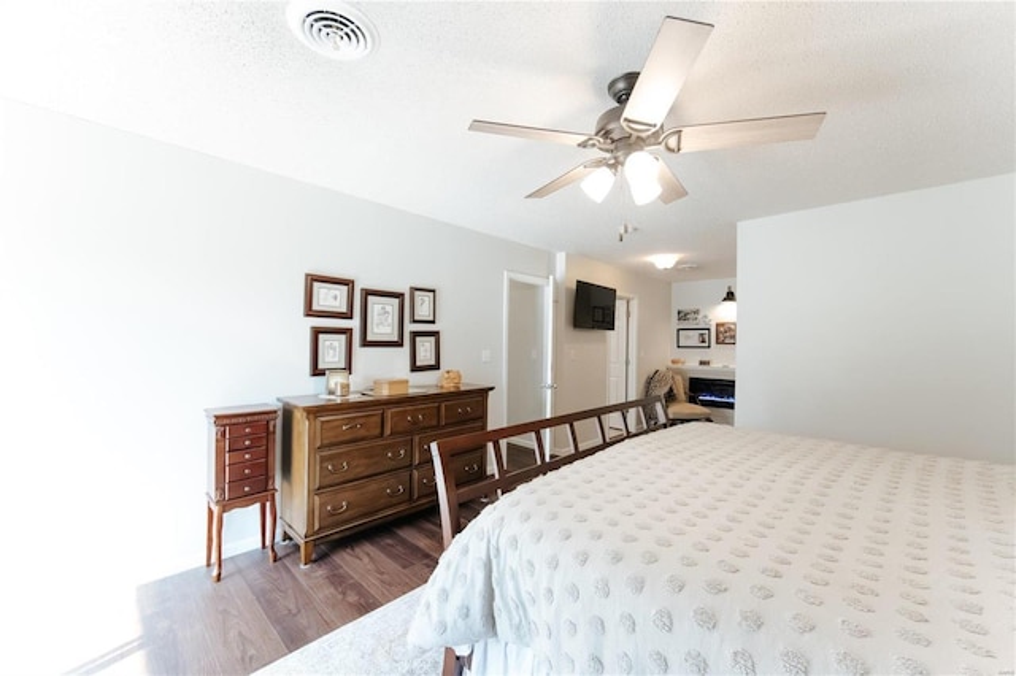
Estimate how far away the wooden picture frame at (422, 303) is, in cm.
327.1
